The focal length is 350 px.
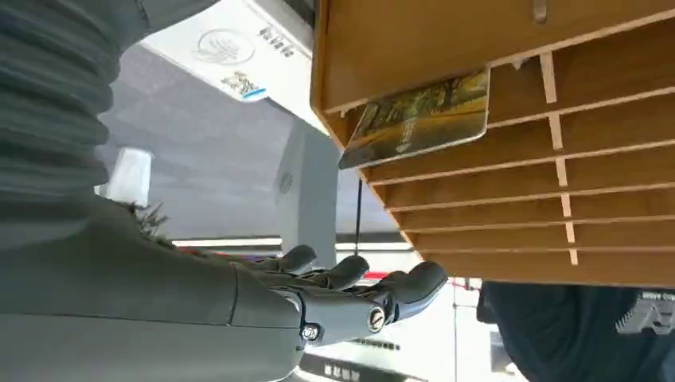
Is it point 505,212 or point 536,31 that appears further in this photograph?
point 505,212

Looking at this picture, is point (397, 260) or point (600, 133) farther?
point (397, 260)

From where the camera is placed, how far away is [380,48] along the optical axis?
156 millimetres

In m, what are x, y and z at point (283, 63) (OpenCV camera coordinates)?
(-0.031, -0.074, 0.197)

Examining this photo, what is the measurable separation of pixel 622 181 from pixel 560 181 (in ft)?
0.076

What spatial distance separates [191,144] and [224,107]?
2.292 feet

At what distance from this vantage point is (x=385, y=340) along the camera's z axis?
500.8 cm

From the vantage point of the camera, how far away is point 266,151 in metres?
2.485

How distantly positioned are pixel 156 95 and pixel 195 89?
0.258m

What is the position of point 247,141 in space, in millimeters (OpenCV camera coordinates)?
(-609, -351, 2333)

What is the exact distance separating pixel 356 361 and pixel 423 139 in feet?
18.548

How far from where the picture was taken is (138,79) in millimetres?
1662

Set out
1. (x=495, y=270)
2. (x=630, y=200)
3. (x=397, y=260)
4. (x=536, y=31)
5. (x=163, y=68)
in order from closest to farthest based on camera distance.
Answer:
(x=536, y=31)
(x=630, y=200)
(x=495, y=270)
(x=163, y=68)
(x=397, y=260)

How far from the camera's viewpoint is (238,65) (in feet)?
0.664

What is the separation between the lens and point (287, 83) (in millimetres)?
217

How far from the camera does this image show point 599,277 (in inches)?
7.97

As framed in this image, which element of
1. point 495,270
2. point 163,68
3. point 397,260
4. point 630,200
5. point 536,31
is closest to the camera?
point 536,31

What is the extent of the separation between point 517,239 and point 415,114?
0.127 meters

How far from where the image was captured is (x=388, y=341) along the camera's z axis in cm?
498.8

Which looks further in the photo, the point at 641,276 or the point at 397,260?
the point at 397,260

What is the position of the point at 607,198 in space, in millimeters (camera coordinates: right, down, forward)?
(136, 3, 172)

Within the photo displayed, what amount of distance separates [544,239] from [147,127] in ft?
8.086

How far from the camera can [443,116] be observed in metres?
0.118
